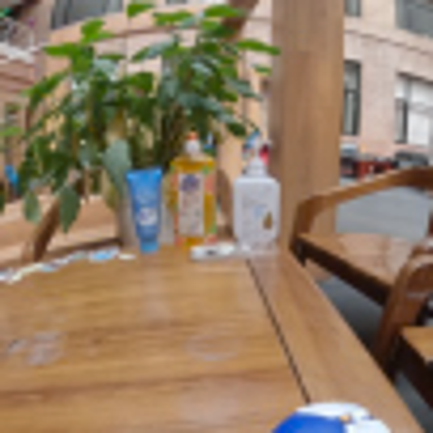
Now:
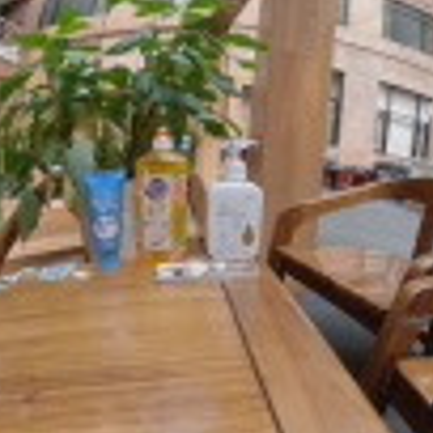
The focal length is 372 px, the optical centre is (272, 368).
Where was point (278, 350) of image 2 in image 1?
[290, 306]
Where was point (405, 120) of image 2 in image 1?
[423, 110]
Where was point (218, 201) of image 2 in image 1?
[242, 194]
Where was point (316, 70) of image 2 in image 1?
[328, 67]
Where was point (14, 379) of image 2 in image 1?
[81, 331]
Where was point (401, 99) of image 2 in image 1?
[418, 89]
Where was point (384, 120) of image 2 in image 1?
[403, 110]
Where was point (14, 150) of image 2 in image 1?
[49, 151]
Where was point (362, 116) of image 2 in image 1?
[382, 106]
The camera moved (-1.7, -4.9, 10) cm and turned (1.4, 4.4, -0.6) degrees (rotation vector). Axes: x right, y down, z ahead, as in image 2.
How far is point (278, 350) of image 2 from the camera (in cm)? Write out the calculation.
Same point in image 1: (290, 306)
Lens distortion: small
Without the rotation = (290, 306) rotated by (-1.4, -4.4, 0.6) degrees = (262, 315)
Parallax in y = 315 - 350 = -35 px
Pixels from centre = 315 - 368 = -53 px
Depth = (focal length × move down - pixels from centre × move ahead) / parallax = (372 × (-4.9) - (-53) × 10) / (-35) = (-1822.8 - (-530)) / (-35) = -1292.8 / (-35) = 36.9 cm
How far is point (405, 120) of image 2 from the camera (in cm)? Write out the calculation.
Same point in image 1: (423, 110)
Lens distortion: too large to triangulate
Estimated depth ≈ 594.7 cm
